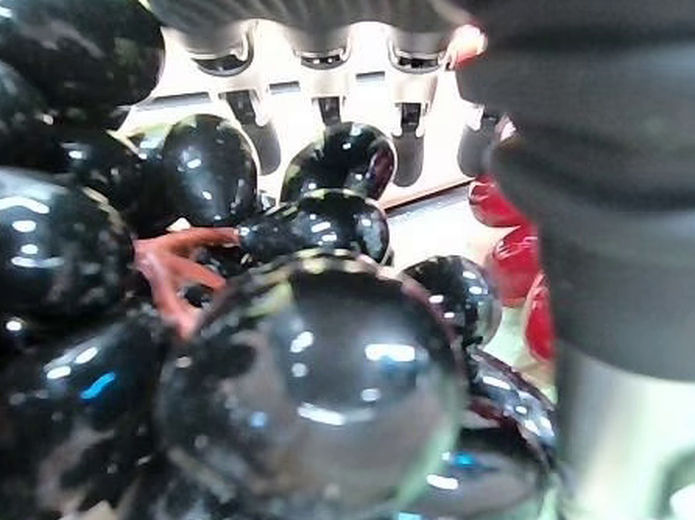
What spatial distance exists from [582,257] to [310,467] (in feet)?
0.162

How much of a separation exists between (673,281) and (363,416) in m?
0.046

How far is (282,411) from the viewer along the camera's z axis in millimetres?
73

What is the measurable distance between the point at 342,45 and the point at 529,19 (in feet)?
0.267

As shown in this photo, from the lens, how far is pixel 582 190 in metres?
0.059

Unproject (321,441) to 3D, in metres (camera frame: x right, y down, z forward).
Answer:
(-0.004, 0.027, 0.072)

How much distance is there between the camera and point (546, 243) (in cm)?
6.9

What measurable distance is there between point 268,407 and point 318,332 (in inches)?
0.54

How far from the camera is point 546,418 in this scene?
0.316 ft

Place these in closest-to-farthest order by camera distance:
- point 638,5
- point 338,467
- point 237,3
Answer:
point 638,5, point 338,467, point 237,3

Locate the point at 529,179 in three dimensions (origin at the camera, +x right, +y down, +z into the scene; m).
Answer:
(0.025, -0.011, 0.066)

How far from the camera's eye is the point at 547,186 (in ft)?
0.209

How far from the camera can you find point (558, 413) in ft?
0.256

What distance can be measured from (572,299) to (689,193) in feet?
0.068

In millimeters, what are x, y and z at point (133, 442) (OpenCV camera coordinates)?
(-37, 32, 87)

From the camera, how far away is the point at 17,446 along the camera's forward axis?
0.073 m

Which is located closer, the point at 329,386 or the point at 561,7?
the point at 561,7

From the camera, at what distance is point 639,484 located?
0.230 ft

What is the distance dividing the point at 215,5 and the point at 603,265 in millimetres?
85

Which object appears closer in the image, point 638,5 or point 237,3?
point 638,5

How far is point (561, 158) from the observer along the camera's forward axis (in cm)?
6.1

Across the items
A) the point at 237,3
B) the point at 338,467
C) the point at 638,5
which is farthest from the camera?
the point at 237,3
